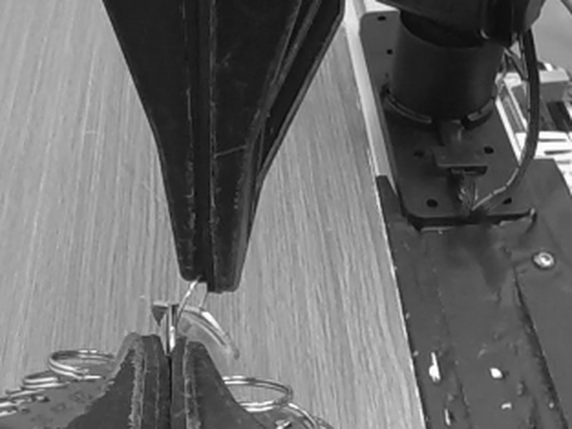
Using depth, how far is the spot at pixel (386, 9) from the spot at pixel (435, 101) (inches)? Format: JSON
{"answer_in": 5.1}
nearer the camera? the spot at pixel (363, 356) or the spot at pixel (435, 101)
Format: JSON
{"answer": "spot at pixel (363, 356)"}
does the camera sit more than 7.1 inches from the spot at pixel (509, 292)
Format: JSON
{"answer": true}
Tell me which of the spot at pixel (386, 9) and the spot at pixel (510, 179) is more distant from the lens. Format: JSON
{"answer": "spot at pixel (386, 9)"}
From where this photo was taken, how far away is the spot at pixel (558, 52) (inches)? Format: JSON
{"answer_in": 20.6}
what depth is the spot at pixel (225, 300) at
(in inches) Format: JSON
{"answer_in": 14.7}
